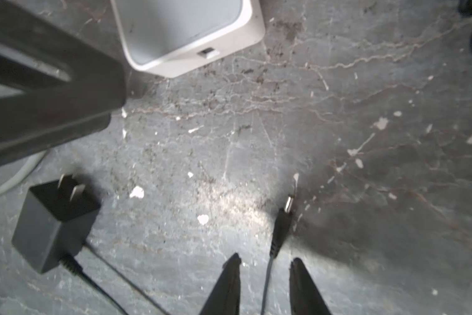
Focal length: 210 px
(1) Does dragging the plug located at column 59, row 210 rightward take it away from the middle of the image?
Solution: No
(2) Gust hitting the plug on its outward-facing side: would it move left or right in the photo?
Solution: Right
